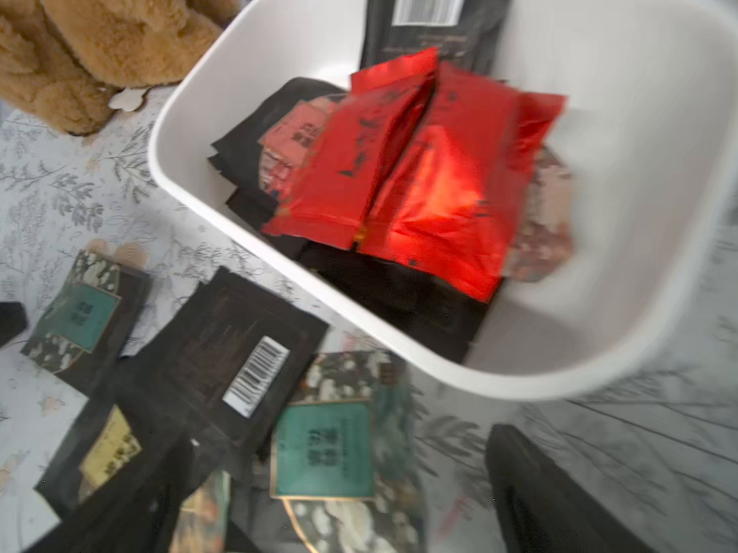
**how much sideways and how much vertical for the gripper to target the storage box near [720, 103]
Answer in a sentence.**
Adjust 12.5 cm right and 7.8 cm up.

**What's the hand-relative offset to the red tea bags near [436, 193]? Answer in a sentence.**
Head 3.5 cm right, 4.9 cm up and 6.0 cm forward.

**Along the approach direction, how far must the gripper still advance to reach the storage box near [720, 103]? Tell me briefly.**
5.9 cm.

